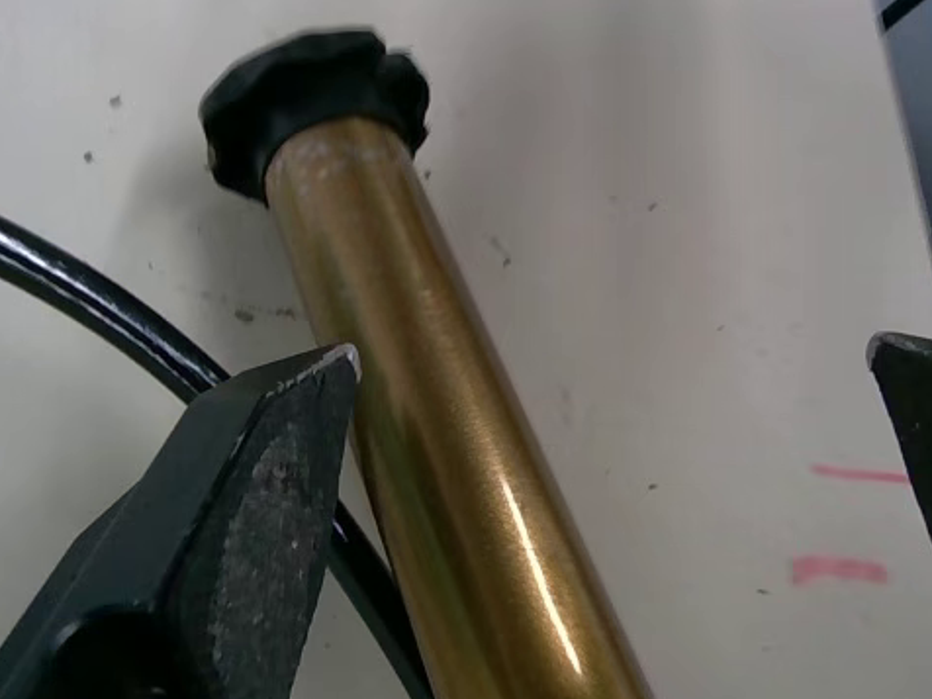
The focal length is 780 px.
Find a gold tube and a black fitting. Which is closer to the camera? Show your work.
Gold tube: at (531, 666), depth: about 10.3 cm
Black fitting: at (314, 79), depth: about 14.6 cm
Compare the depths: 10.3 < 14.6
Closer: gold tube
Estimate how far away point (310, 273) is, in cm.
13.6
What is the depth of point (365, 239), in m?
0.134
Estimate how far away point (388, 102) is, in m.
0.152
